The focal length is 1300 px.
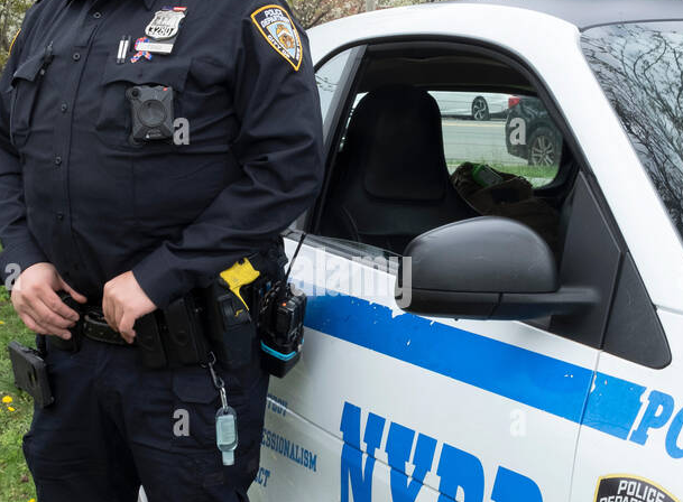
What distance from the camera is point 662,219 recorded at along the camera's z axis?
84.2 inches

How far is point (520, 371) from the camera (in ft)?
7.33

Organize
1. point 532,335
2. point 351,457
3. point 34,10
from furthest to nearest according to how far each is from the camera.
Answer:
point 34,10, point 351,457, point 532,335

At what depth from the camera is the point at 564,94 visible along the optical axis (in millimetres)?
2416

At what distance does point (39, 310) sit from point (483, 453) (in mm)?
1061

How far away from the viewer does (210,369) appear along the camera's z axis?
2.69 m

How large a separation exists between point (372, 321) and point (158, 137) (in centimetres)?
58

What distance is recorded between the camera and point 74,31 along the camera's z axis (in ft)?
9.48

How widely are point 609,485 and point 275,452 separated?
1.16 meters

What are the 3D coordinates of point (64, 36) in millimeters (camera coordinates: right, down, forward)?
(-611, -472, 2904)

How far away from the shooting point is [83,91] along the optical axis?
2750 mm

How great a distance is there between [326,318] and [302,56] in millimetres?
568

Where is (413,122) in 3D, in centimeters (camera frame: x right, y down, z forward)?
(18, -33, 336)

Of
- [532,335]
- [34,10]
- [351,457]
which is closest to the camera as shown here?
[532,335]

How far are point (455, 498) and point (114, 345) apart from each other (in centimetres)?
85

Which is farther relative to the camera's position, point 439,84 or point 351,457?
point 439,84

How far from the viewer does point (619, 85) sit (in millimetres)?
2381

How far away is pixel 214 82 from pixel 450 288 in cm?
80

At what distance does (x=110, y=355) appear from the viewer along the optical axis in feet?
9.04

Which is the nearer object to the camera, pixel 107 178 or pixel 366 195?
pixel 107 178

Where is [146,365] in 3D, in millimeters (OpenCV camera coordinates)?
(-407, 240, 2704)

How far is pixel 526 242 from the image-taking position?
2.16 m
